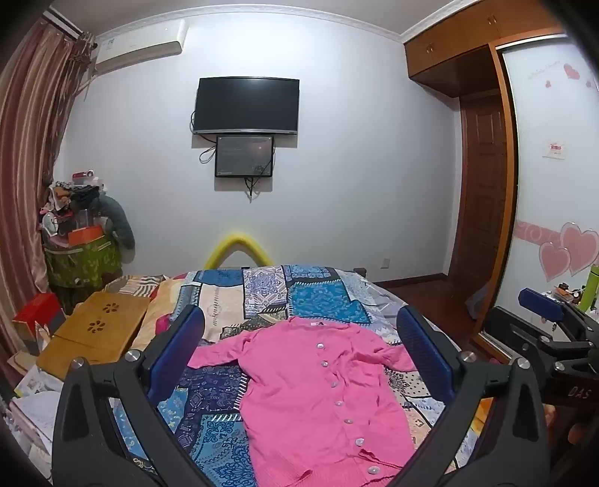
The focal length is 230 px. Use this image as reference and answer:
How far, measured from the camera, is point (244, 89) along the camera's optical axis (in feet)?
4.34

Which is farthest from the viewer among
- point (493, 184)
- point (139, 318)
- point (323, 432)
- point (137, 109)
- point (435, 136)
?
point (435, 136)

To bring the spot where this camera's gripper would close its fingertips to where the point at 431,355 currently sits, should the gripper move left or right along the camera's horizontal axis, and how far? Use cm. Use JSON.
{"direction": "right", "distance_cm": 5.6}

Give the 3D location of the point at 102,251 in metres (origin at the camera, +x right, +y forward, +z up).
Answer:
(-1.371, 1.153, -0.071)

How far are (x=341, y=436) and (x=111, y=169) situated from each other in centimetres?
204.6

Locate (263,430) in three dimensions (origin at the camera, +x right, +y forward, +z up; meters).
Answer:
(-0.055, 0.257, -0.286)

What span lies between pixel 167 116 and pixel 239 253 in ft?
3.92

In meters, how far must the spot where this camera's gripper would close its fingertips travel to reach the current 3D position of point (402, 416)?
0.34

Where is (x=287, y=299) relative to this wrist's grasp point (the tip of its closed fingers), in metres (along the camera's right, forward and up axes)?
(-0.044, 0.652, -0.167)

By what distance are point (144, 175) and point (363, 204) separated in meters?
1.74

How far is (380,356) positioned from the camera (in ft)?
1.57

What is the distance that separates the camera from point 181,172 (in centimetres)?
144.9

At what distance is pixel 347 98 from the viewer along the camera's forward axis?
1556 millimetres

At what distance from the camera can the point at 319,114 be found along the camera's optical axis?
1549 millimetres

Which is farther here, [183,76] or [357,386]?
[183,76]

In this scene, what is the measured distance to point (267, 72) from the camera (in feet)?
4.53

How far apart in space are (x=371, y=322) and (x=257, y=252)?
1.16 metres

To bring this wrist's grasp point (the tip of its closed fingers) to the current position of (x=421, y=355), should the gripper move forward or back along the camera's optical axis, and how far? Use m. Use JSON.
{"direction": "back", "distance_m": 0.046}

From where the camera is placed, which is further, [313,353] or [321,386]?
[313,353]

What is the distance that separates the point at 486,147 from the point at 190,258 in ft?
9.14

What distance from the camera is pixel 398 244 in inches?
78.72

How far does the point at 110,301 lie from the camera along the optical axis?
0.69 metres

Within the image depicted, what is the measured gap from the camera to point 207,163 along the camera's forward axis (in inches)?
58.25

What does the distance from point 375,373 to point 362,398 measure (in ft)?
0.32

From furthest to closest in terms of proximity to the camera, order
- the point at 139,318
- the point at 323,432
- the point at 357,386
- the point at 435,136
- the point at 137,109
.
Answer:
the point at 435,136 > the point at 137,109 > the point at 139,318 > the point at 357,386 > the point at 323,432

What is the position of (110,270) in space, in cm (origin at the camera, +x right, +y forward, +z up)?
(-138.8, 125.4, -21.3)

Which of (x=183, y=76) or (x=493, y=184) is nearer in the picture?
(x=183, y=76)
